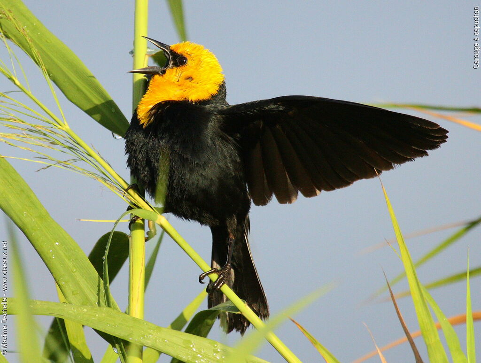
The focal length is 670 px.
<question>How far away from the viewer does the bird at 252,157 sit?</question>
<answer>Approximately 30.5 cm</answer>
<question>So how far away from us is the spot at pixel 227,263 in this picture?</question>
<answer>Approximately 30.9 cm</answer>
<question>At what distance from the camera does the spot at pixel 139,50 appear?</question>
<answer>Approximately 24.7 cm</answer>
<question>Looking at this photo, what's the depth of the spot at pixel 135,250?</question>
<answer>Approximately 22.7 cm</answer>
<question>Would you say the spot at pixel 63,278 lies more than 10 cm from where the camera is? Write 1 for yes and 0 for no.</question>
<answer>1</answer>
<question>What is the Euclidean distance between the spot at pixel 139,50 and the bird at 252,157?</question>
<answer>Approximately 8.1 cm</answer>
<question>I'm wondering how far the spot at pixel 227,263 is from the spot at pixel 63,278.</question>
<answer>Approximately 10.5 cm</answer>
